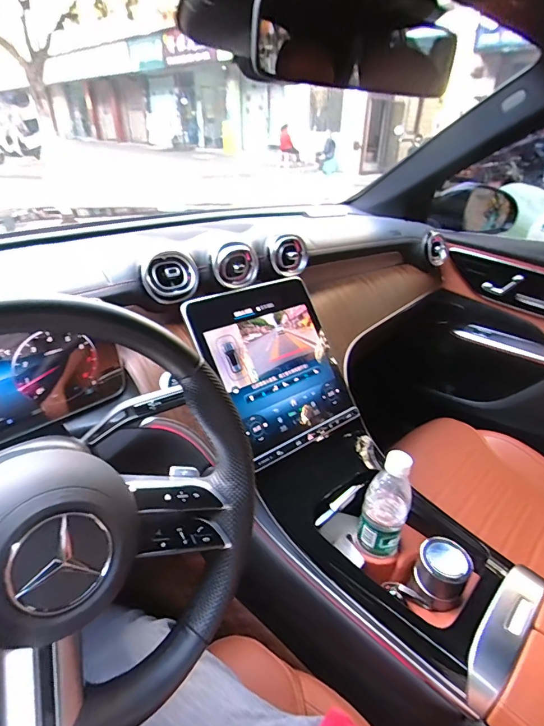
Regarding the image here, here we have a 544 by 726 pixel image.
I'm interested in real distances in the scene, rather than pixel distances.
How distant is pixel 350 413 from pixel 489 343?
689 mm

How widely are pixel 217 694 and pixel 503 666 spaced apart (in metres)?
0.34

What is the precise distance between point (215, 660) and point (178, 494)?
29.9 centimetres

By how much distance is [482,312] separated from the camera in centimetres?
119.9

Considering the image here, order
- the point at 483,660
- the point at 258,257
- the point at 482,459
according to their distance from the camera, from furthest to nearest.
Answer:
the point at 482,459 > the point at 258,257 > the point at 483,660

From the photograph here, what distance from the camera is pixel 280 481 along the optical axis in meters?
0.60

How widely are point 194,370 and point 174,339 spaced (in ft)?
0.12

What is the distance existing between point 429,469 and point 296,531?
76.2cm

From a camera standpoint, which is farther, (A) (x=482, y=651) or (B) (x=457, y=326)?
(B) (x=457, y=326)

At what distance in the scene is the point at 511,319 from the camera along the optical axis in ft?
3.82

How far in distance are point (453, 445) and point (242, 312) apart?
820 millimetres

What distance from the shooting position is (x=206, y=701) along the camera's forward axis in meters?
0.47

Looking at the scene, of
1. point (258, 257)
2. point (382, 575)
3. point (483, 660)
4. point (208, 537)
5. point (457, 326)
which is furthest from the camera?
point (457, 326)

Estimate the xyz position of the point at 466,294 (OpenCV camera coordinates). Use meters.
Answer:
(0.567, -0.200, 1.174)

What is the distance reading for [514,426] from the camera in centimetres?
121.9

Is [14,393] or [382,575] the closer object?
[14,393]

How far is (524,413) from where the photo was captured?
1.18 meters

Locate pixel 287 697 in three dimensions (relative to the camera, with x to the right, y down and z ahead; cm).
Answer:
(2.3, 47.2, 57.1)

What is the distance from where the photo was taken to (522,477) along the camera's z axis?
3.516ft

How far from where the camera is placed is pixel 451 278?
1.15 meters

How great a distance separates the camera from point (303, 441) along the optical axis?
2.142 feet

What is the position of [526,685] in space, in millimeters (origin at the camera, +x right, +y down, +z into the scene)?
(275, 348, 436)
